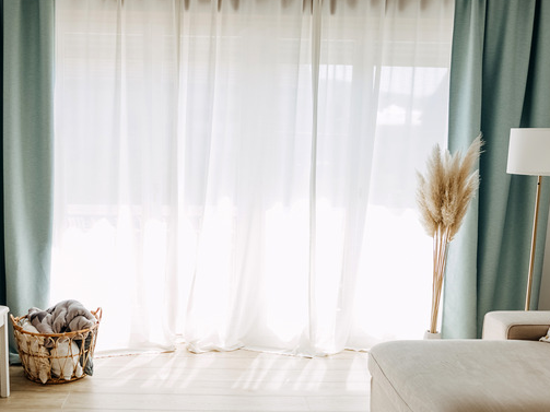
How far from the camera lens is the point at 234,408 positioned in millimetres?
2436

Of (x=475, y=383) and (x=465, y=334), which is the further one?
(x=465, y=334)

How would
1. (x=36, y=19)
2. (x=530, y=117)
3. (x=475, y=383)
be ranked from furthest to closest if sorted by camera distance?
(x=530, y=117), (x=36, y=19), (x=475, y=383)

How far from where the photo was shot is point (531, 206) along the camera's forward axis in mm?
3203

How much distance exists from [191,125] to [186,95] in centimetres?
19

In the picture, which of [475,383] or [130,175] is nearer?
[475,383]

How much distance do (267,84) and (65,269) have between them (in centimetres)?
175

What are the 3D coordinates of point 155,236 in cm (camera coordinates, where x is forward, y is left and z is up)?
(302, 77, -20)

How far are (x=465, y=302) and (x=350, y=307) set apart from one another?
700 millimetres

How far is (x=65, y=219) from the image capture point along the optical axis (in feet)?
9.57

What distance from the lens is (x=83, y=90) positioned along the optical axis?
9.38 ft

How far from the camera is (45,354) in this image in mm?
2469

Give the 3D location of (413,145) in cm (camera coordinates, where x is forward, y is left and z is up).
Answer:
(323, -88, 39)

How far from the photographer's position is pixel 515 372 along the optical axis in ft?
6.75

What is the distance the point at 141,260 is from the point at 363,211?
1.46 meters

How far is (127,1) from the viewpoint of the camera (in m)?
2.86

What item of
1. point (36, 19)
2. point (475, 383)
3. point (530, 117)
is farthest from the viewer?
point (530, 117)

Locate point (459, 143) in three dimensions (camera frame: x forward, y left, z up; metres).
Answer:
(3.15, -1.14, 0.39)

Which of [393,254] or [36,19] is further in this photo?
[393,254]

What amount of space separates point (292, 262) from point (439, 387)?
56.2 inches

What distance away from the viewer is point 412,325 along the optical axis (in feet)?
11.0

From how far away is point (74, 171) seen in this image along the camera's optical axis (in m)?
2.90

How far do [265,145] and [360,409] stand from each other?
1.61 meters
